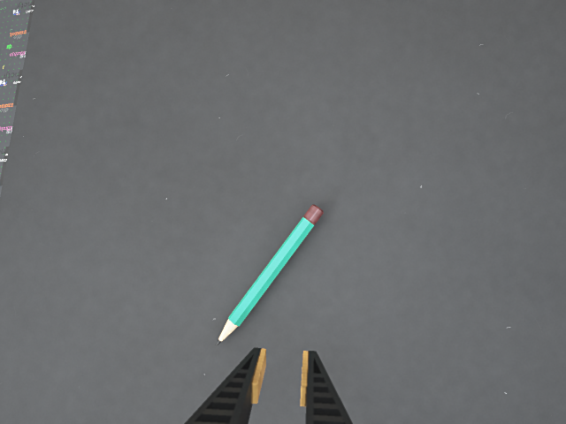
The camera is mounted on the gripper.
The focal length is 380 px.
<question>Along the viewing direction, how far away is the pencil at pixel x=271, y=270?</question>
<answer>0.238 meters</answer>
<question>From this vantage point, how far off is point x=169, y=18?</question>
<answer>0.314 meters</answer>
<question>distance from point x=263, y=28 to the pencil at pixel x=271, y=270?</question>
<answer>0.184 meters</answer>
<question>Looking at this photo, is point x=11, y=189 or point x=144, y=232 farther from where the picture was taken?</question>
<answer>point x=11, y=189</answer>
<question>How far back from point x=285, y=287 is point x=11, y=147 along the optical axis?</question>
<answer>0.088 meters</answer>
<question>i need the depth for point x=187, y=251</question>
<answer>0.267 meters</answer>
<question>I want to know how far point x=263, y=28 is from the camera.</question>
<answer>0.287 meters</answer>
